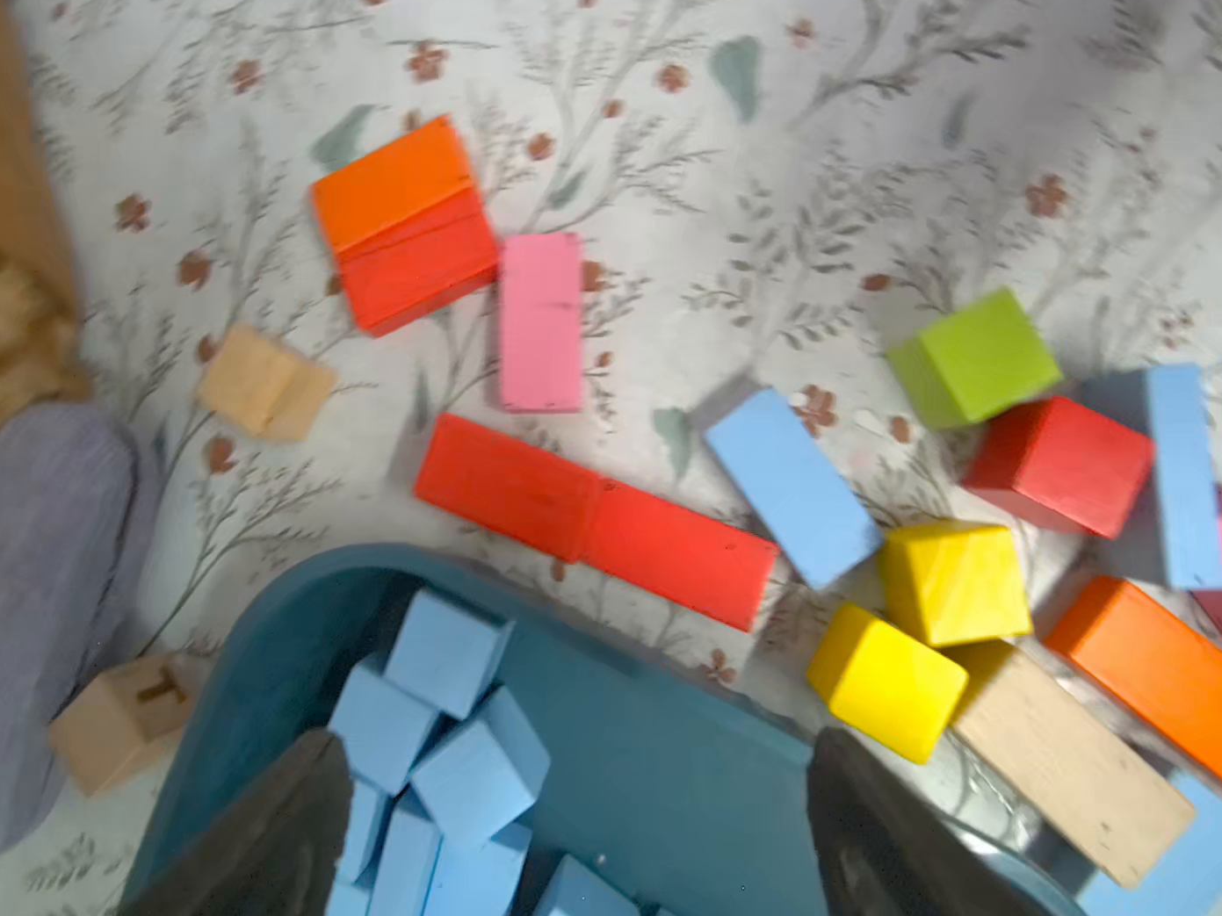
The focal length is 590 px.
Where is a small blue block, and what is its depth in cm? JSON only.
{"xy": [476, 780], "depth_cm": 18.0}
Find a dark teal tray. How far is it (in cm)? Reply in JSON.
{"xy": [675, 788], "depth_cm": 19.9}
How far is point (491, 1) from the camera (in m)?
0.23
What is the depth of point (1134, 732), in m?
0.18
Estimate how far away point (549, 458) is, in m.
0.19
